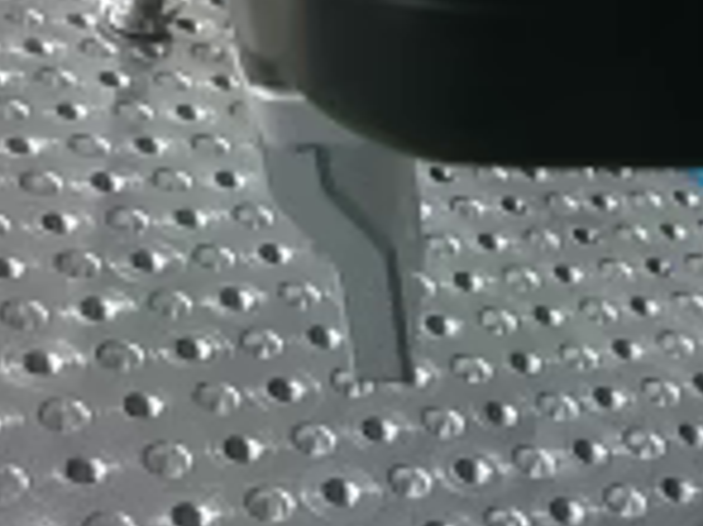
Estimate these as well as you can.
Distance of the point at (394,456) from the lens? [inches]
11.1 in.
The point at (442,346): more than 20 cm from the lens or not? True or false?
True.
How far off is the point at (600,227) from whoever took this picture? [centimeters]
36.8 cm.
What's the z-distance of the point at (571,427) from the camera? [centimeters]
30.0 cm.
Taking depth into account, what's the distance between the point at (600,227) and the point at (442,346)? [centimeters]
7.6 cm.
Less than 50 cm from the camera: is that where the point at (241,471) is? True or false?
True.
